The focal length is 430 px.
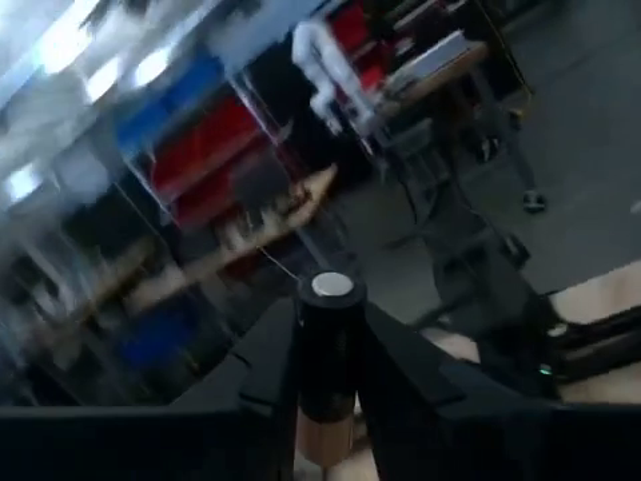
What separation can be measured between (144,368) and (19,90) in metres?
2.315

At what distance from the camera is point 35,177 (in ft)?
10.732

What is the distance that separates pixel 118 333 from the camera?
337.2 centimetres

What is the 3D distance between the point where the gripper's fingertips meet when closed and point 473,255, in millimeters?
284

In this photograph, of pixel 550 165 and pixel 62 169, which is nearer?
pixel 550 165

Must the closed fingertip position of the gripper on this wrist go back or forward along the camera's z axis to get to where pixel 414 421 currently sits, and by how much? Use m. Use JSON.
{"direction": "back", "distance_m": 0.040}

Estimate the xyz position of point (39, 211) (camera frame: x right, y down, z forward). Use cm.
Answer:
(-226.5, -23.2, 331.6)

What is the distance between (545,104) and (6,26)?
4.252 m

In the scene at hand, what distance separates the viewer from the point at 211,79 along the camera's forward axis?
11.106ft

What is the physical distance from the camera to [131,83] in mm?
3267

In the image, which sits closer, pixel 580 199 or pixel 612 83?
pixel 580 199

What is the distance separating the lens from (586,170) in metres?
2.690

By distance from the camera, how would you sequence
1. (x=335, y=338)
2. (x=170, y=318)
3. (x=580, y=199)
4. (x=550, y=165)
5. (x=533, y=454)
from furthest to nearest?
(x=170, y=318) → (x=550, y=165) → (x=580, y=199) → (x=335, y=338) → (x=533, y=454)

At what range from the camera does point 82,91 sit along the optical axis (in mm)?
3216

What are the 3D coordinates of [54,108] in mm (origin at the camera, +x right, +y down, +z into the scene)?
(-2063, -1019, 3198)

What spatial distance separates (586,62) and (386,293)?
3074 millimetres

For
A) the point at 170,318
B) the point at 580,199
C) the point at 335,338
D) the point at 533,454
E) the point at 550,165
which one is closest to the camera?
the point at 533,454

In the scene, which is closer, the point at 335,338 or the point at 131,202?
the point at 335,338

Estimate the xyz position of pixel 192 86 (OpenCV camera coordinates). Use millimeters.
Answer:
(-1016, -1223, 3371)

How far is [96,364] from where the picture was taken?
344.5cm

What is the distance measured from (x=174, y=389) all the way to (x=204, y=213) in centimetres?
151.4

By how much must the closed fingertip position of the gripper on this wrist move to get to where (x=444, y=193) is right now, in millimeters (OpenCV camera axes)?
(129, -71, 365)

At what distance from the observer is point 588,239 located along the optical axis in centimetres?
220.2

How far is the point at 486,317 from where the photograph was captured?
352mm

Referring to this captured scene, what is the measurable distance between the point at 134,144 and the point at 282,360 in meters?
3.732

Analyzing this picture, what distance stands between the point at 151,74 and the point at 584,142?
3.144 meters

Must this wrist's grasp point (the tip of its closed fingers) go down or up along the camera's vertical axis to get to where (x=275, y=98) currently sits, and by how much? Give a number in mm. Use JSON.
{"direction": "up", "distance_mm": 1171}
